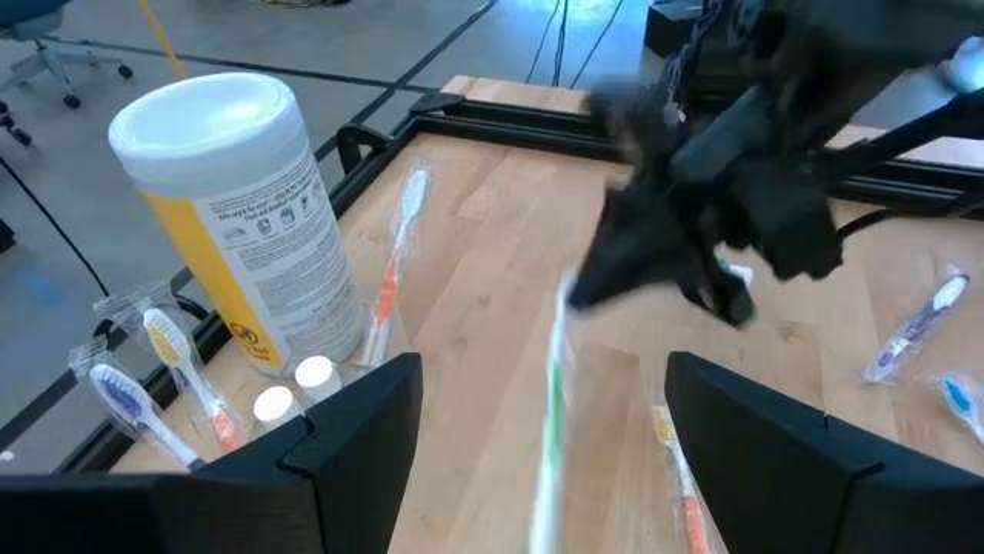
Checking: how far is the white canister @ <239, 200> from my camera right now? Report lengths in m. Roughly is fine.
Roughly 0.29 m.

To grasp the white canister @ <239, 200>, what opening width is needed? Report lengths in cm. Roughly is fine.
10 cm wide.

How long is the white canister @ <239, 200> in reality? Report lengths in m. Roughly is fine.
My estimate is 0.22 m.

